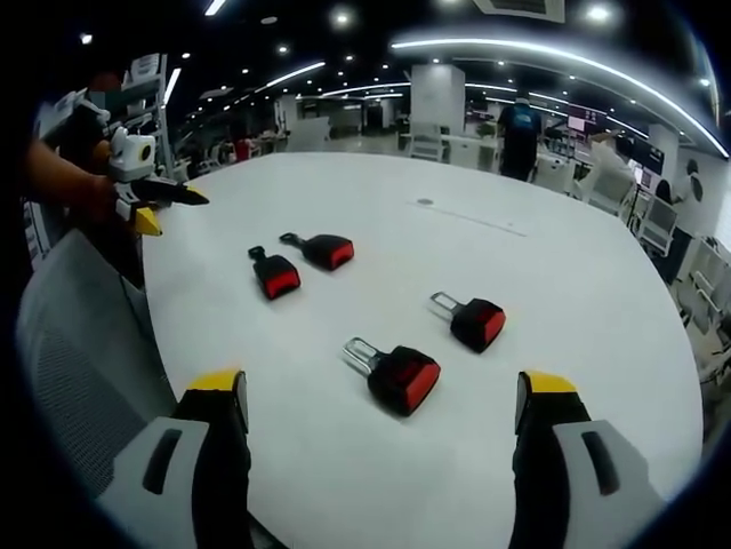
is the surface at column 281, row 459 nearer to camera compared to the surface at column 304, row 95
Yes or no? Yes
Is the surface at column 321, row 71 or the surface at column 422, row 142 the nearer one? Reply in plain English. Between the surface at column 422, row 142 and the surface at column 321, row 71, the nearer to the camera turns out to be the surface at column 422, row 142.
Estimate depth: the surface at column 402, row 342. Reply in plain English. The z-distance from the camera to the surface at column 402, row 342 is 0.8 feet.
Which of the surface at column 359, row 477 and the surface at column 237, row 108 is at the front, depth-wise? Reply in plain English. Of the two, the surface at column 359, row 477 and the surface at column 237, row 108, the one nearest the camera is the surface at column 359, row 477.
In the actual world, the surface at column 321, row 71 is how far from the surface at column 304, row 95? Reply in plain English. Taking depth into account, the surface at column 321, row 71 and the surface at column 304, row 95 are 2.9 feet apart.
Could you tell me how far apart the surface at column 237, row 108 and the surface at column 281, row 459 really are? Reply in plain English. The Euclidean distance from the surface at column 237, row 108 to the surface at column 281, row 459 measures 22.9 feet.
